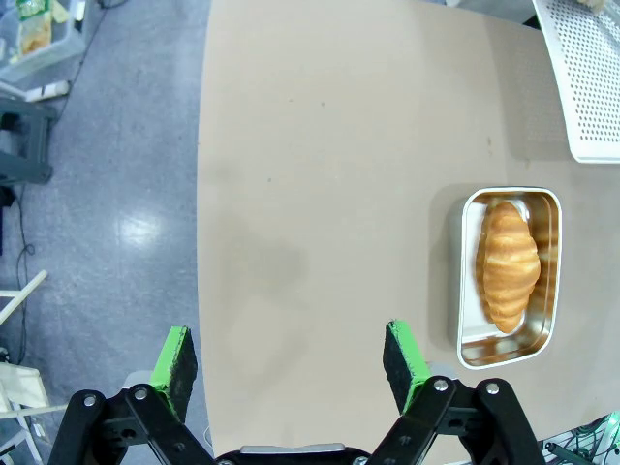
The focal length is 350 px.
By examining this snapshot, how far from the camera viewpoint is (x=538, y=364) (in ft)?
1.245

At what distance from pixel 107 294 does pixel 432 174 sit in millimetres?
1309

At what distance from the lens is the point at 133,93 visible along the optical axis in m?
1.150

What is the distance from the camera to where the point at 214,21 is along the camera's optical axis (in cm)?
33.4

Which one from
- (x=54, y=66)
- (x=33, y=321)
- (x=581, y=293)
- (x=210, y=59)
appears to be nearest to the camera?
(x=210, y=59)

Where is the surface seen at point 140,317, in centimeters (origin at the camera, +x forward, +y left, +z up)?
(125.1, 62.9, -30.0)

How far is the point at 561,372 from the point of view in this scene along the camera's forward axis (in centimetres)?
38.1

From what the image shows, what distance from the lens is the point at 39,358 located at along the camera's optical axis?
4.227ft

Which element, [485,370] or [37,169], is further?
[37,169]

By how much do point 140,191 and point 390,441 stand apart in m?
1.295

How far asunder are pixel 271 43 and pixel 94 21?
53.52 inches

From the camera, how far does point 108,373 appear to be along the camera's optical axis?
1.290m

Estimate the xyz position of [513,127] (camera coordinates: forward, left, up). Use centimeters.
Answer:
(34.6, -24.8, 13.2)

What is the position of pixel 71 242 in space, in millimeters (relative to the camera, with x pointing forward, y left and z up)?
(1218, 939, -10)

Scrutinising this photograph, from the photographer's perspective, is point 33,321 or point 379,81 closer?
point 379,81

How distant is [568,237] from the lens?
1.183 ft

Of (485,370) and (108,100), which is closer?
(485,370)

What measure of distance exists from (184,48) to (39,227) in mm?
953

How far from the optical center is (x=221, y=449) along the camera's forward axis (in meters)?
0.392

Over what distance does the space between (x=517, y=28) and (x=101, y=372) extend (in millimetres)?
1725

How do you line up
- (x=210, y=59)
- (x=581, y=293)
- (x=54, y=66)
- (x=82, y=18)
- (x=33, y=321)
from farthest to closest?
(x=33, y=321), (x=54, y=66), (x=82, y=18), (x=581, y=293), (x=210, y=59)

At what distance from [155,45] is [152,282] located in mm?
914

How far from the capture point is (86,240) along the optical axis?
47.89 inches
